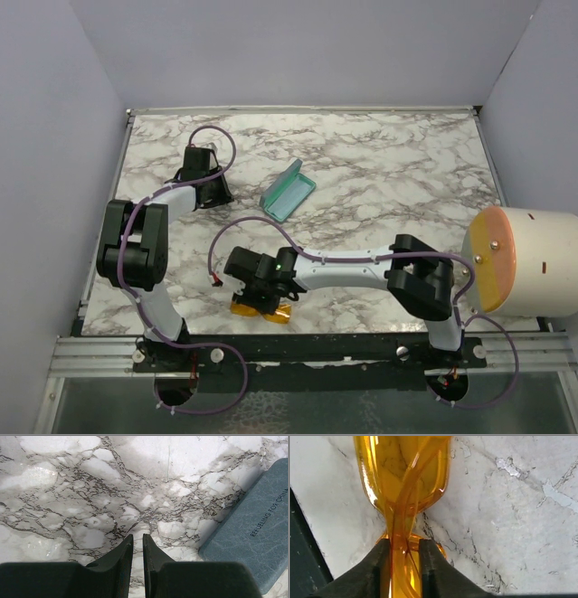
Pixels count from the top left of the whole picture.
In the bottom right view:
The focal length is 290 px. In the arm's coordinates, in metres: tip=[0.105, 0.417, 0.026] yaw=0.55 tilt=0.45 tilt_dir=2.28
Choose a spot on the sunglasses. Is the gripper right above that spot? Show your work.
Sunglasses: pixel (404, 448)
Spot straight below the gripper: (406, 541)
Offset right in the picture ≈ -0.001 m
Offset up in the picture ≈ 0.049 m
Picture right, in the arm's axes = (cos(yaw), sin(yaw)) = (cos(0.55), sin(0.55)) = (0.853, 0.523)
Picture up, in the arm's axes = (-sin(yaw), cos(yaw)) = (-0.523, 0.853)
Move = offset right · picture right + offset up · picture up = -0.001 · (0.853, 0.523) + 0.049 · (-0.523, 0.853) = (-0.026, 0.041) m
New position = tip + move = (0.105, 0.417) + (-0.026, 0.041) = (0.079, 0.458) m
Distance to move = √((-0.026)² + 0.041²) = 0.049 m
Lined up (within 0.02 m)? 0.049 ≥ 0.02, so no
